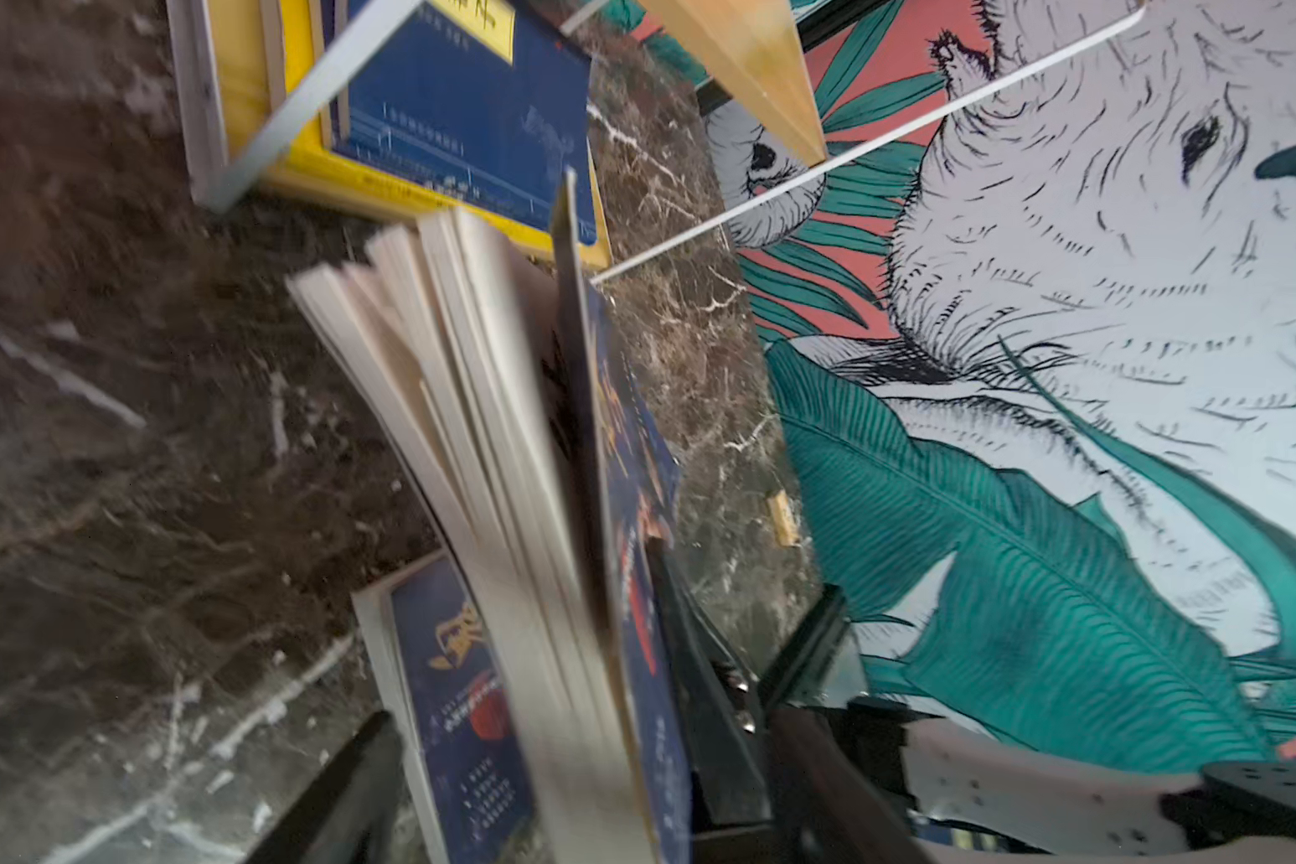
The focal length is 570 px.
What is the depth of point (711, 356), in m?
0.674
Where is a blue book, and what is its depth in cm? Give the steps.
Location: (420, 620)
Edges: (403, 568), (493, 863)
Apparent size = √((493 - 403)² + (863 - 568)²) = 308 px
Physical size ≈ 14.8 cm
Distance from the camera = focal length × physical size / apparent size = 570 × 14.8 / 308 = 27.4 cm
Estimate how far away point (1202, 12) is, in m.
0.576
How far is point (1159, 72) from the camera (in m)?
0.598
